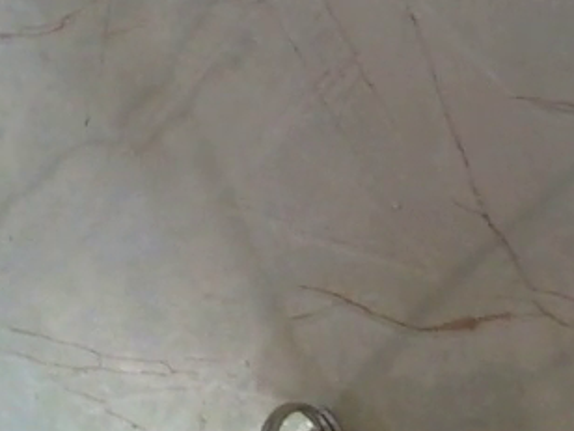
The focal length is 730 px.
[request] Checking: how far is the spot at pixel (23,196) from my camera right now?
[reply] approximately 4.7 inches
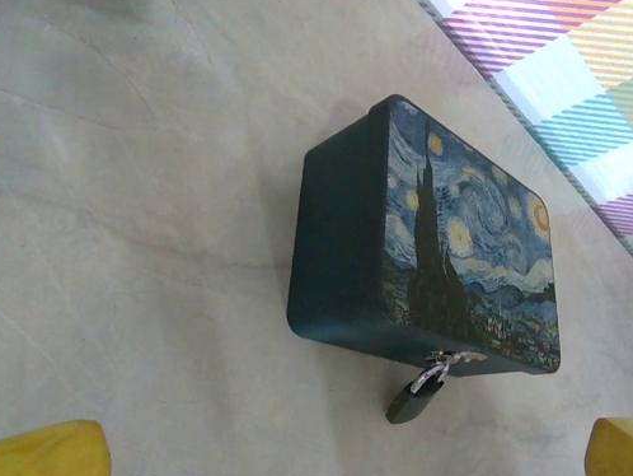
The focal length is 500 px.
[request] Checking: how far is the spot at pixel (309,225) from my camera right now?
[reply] approximately 11.4 inches
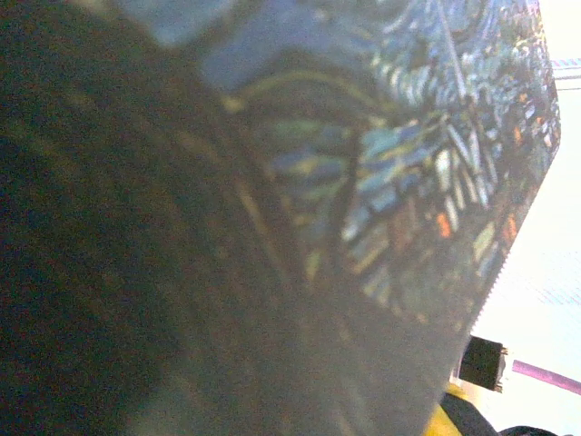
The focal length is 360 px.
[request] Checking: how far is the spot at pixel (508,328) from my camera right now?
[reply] approximately 22.6 inches
